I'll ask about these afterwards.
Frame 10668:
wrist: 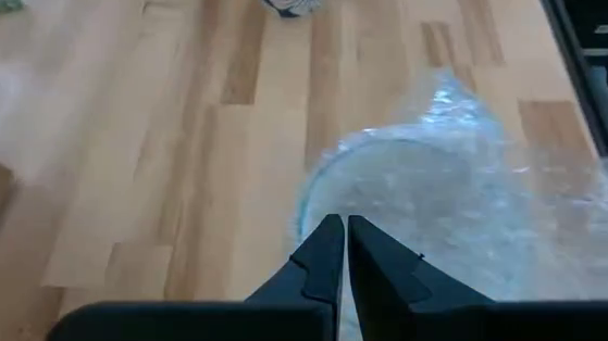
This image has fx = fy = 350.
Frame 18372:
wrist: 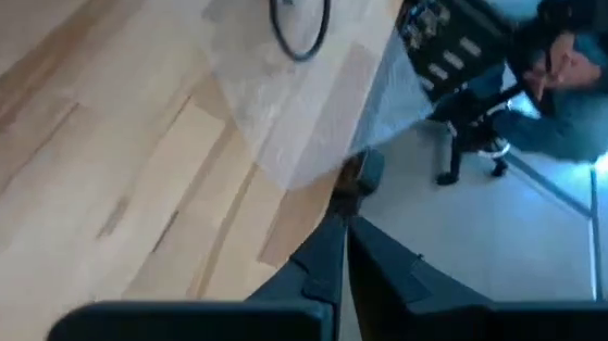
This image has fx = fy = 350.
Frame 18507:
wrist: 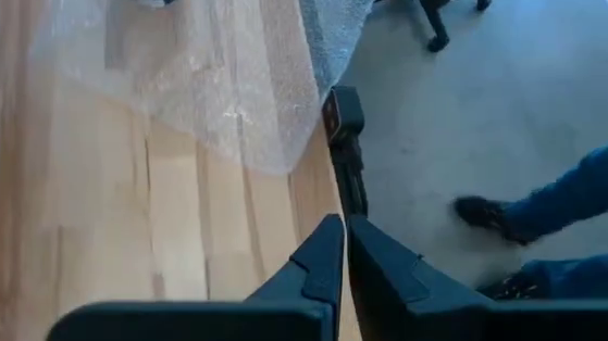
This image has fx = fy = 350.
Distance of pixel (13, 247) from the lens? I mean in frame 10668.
10.1 inches
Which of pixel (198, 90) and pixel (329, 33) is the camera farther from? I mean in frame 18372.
Pixel (329, 33)
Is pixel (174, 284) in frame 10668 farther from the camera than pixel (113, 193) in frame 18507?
No
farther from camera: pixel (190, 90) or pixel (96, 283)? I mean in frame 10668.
Pixel (190, 90)
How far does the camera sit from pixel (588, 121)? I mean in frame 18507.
56.9 inches
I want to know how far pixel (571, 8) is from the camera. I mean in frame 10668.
17.5 inches
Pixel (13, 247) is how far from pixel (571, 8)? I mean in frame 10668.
25.5 inches
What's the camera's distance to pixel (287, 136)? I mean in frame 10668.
11.3 inches
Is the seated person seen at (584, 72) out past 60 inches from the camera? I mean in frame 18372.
No
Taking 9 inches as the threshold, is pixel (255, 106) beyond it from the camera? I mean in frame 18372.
Yes
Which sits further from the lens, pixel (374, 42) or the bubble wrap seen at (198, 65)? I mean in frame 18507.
Pixel (374, 42)
